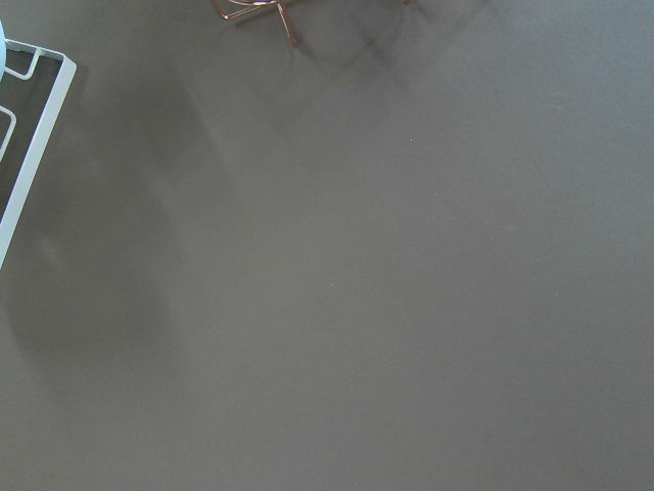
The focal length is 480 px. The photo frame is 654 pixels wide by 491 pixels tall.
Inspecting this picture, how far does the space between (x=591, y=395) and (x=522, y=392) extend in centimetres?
4.2

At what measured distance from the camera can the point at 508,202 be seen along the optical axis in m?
0.325

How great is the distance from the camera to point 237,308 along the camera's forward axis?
33.3 cm

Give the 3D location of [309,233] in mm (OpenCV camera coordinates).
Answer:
(-13, -10, 336)

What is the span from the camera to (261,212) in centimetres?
34.1

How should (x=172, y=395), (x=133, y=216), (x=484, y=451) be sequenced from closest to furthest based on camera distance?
(x=484, y=451) → (x=172, y=395) → (x=133, y=216)

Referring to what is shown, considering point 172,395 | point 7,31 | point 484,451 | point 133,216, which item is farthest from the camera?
point 7,31

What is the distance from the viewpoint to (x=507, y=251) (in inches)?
12.61

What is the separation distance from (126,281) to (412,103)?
24.3 centimetres

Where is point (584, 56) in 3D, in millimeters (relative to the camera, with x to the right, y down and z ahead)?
(181, -135, 334)

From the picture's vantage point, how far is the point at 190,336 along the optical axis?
1.095 feet

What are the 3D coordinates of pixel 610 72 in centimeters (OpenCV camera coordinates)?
(19.8, -12.3, 33.0)

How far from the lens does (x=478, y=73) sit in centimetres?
34.0

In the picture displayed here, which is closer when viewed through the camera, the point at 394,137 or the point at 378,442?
the point at 378,442

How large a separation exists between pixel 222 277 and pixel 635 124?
0.304m

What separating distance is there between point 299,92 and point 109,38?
6.35 inches

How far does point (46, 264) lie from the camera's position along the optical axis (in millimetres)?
352

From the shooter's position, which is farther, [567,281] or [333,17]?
[333,17]

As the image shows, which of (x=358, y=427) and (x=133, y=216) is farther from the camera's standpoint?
(x=133, y=216)

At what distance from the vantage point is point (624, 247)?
313 mm

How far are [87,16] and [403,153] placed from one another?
0.907ft

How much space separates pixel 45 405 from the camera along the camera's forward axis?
1.106 feet

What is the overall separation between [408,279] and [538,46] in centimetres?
19.1
